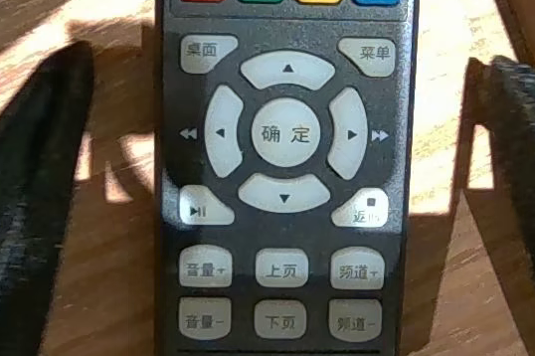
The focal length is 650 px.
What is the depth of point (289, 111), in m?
0.087
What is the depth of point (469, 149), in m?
0.137
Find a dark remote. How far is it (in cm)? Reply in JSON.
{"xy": [289, 120], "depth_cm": 8.7}
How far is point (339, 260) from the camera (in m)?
0.091
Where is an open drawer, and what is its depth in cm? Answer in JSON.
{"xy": [100, 279], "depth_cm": 14.2}
